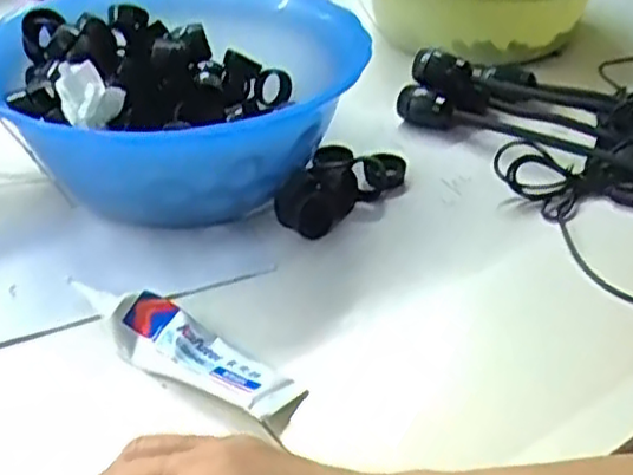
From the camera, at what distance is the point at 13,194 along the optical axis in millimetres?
549

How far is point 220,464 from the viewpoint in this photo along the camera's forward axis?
0.291 meters

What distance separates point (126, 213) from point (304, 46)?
0.591ft

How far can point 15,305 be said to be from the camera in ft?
1.476

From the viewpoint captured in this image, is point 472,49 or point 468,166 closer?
point 468,166

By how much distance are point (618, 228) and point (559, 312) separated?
0.320 ft

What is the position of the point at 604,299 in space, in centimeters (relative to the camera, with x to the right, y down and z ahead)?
(16.1, 3.5, 45.2)

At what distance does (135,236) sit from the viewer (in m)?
0.501

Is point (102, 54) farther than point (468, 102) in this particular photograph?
No

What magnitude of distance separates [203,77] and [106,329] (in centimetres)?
23.4

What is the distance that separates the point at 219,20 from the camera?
61.7 centimetres

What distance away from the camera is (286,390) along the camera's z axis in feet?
1.278

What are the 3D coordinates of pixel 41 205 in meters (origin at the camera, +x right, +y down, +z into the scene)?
(-0.181, -0.021, 0.538)

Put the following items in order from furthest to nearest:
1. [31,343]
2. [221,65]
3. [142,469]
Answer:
[221,65] > [31,343] > [142,469]

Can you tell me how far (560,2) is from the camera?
0.678 m

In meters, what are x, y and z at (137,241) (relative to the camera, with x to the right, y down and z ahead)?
(-0.109, 0.003, 0.497)

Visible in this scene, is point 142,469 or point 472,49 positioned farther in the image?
point 472,49

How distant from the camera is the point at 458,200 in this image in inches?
20.68

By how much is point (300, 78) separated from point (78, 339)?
0.820 ft

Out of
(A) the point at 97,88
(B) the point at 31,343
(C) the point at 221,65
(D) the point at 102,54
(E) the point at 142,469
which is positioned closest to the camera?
(E) the point at 142,469

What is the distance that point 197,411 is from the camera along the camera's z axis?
39.2 cm

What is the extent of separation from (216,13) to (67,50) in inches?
5.24

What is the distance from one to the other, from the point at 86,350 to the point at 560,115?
374 millimetres
